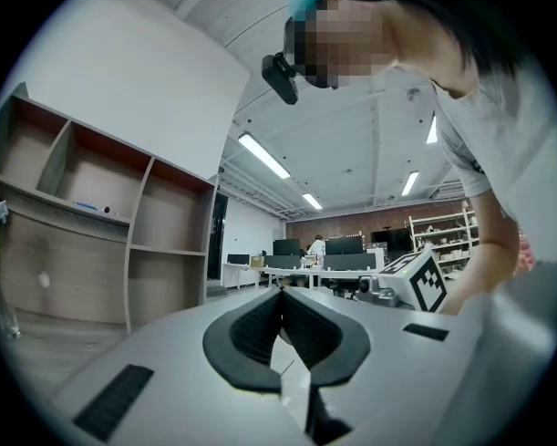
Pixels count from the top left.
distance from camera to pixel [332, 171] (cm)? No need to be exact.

296

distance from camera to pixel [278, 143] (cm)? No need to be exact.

226

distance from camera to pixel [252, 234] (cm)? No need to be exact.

435

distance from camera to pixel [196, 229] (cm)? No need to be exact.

53

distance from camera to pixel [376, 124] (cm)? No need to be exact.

158

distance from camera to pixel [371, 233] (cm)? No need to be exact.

389

